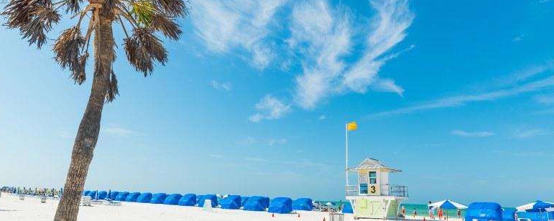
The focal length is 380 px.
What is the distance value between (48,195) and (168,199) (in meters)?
21.7

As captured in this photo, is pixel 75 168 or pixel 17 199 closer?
pixel 75 168

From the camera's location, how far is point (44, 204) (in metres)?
34.4

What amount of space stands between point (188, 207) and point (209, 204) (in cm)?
720

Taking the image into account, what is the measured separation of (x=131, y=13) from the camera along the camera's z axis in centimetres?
837

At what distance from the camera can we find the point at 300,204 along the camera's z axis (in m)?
45.9

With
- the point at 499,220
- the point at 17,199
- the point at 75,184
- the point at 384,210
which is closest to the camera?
the point at 75,184

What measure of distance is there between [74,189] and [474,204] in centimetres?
2757

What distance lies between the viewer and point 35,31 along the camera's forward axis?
6.87 metres

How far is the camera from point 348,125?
116ft

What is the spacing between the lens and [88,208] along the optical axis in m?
31.3

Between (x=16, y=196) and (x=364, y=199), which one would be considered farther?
(x=16, y=196)

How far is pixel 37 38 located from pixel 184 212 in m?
26.6

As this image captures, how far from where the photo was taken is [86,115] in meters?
6.17

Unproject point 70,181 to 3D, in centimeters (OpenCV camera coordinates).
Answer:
(-323, 112, 579)

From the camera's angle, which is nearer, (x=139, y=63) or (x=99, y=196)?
(x=139, y=63)

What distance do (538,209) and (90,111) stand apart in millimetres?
24695

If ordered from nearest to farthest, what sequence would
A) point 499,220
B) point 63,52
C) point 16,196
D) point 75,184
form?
1. point 75,184
2. point 63,52
3. point 499,220
4. point 16,196

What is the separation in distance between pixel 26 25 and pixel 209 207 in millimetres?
32145

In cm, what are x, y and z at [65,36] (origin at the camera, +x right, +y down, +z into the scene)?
(-482, -169, 850)

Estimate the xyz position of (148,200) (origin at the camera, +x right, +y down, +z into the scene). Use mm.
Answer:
(-17850, 12482, 51804)

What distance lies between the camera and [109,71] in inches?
258

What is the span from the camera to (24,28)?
6.85m
